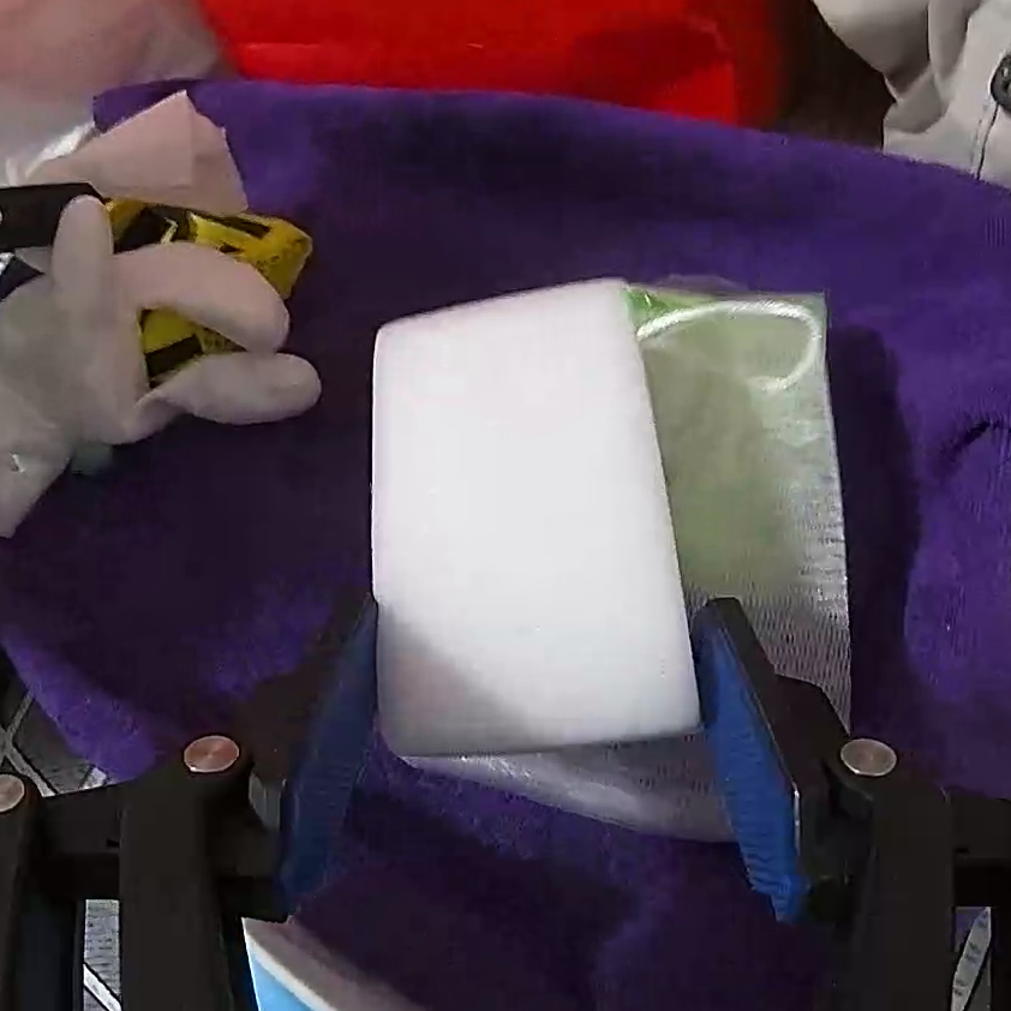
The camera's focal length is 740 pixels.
The estimated width of the white foam block is 2 inches.
The estimated depth of the white foam block from the camera is 4 inches.
